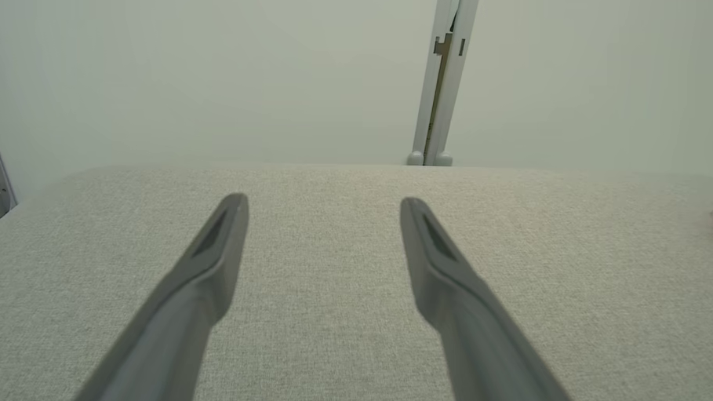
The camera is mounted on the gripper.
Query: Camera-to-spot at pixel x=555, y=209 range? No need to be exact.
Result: Close to 18 in.
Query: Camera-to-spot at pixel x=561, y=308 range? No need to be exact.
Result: Close to 12 in.
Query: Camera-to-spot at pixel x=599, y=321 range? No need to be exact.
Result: Close to 12 in.
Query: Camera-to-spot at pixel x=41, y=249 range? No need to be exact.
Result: Close to 12 in.
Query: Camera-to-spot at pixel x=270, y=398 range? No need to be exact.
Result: Close to 9 in.
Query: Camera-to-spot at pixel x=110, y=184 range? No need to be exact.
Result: Close to 17 in.
